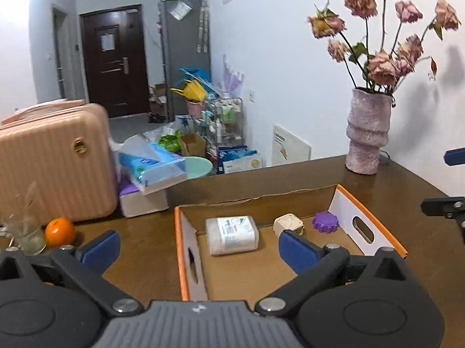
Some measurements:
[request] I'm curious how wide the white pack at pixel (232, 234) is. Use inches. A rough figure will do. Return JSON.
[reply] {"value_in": 3}
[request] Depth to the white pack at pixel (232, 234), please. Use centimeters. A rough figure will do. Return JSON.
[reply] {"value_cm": 39}
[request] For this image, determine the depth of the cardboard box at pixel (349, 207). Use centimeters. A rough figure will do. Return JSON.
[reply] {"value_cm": 41}
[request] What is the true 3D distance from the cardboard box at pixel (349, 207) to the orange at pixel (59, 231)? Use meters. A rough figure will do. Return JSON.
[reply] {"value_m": 0.54}
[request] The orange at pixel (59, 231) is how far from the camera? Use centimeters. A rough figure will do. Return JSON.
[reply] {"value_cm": 41}
